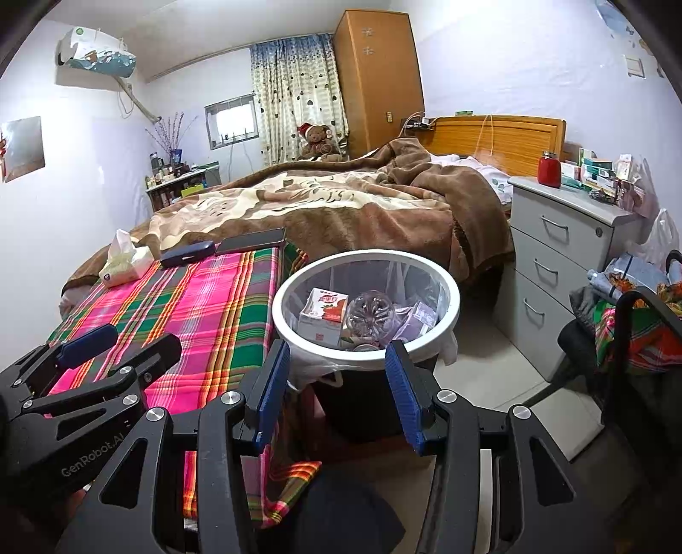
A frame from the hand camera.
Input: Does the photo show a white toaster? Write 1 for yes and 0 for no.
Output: 0
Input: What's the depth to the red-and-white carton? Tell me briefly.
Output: The red-and-white carton sits 0.299 m from the camera.
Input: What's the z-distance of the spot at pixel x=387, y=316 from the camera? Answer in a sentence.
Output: The z-distance from the camera to the spot at pixel x=387, y=316 is 0.298 m.
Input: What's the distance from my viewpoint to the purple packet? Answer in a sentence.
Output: The camera is separated from the purple packet by 0.302 m.
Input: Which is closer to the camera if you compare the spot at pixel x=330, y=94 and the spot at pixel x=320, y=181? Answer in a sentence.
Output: Comparing how far the spot at pixel x=330, y=94 and the spot at pixel x=320, y=181 are from the camera, the nearer is the spot at pixel x=320, y=181.
